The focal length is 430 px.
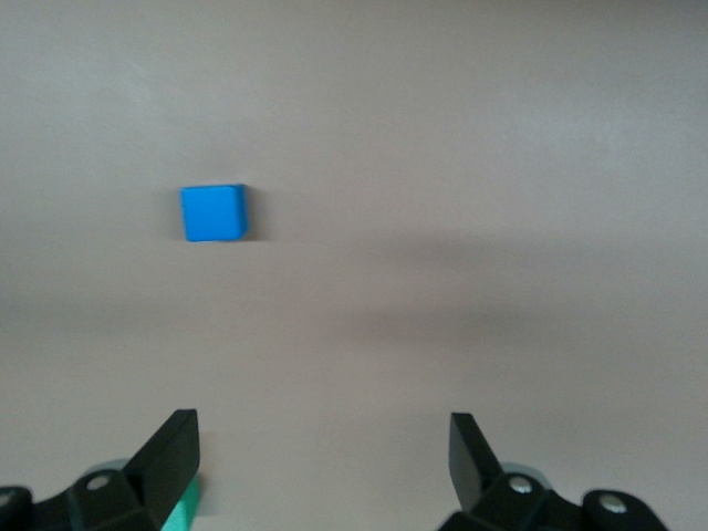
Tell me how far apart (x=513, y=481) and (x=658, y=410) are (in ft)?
1.901

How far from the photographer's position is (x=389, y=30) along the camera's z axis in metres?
0.414

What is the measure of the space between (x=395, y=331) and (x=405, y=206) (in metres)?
0.142

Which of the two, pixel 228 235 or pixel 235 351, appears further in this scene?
pixel 235 351

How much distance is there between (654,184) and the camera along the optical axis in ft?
1.554

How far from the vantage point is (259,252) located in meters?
0.455

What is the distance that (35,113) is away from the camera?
0.405 m

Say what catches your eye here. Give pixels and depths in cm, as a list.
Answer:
- blue block [214,214]: 39.3 cm

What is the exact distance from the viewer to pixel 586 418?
540 mm

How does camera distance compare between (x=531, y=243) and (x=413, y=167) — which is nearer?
(x=413, y=167)

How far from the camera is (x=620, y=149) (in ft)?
1.513

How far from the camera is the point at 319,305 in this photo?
475 millimetres

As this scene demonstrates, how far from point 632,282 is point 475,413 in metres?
0.242

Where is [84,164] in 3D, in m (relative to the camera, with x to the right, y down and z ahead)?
(-0.269, -0.102, 0.419)

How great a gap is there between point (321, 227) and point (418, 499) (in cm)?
37.3

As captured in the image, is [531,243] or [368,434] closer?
[531,243]

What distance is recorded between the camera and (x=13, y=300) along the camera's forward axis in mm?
445

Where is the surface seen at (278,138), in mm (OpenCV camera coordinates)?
(-79, -129, 429)
